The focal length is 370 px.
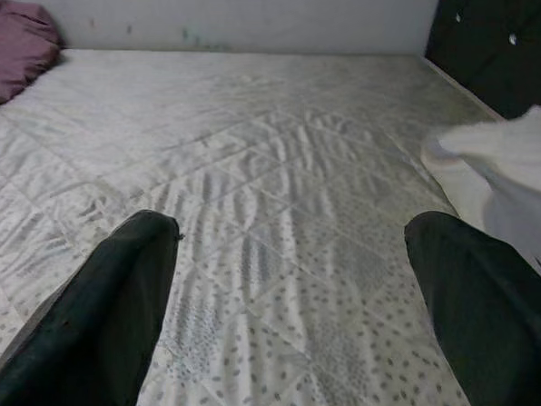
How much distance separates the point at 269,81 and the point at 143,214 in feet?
3.437

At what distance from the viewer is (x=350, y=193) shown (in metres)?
0.655

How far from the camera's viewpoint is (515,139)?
0.543 m

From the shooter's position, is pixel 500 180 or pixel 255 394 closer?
pixel 255 394

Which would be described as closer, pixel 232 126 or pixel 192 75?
pixel 232 126

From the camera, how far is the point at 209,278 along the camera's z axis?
490 mm

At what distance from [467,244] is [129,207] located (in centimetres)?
58.8

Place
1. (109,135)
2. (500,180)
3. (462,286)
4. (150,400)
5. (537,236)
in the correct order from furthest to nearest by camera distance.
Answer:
(109,135), (500,180), (537,236), (150,400), (462,286)

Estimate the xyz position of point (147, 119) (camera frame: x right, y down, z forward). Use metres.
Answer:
(-0.284, -0.194, 0.857)

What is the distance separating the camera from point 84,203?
0.606 meters

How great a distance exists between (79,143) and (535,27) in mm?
1025

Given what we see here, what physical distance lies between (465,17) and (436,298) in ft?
4.099

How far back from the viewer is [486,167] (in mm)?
531

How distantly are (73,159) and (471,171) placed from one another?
27.44 inches

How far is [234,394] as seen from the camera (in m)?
0.372

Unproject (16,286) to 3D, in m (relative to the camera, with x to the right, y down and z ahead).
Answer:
(-0.322, 0.106, 0.470)

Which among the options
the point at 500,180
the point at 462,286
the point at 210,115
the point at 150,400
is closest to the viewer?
the point at 462,286

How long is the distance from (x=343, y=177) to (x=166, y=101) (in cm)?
51.4

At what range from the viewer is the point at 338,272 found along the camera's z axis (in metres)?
0.507

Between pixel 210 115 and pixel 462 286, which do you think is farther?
pixel 210 115

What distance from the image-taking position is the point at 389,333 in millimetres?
434

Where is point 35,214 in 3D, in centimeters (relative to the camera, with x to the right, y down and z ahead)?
(-36.8, 1.8, 58.0)

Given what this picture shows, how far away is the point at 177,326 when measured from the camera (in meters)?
0.431
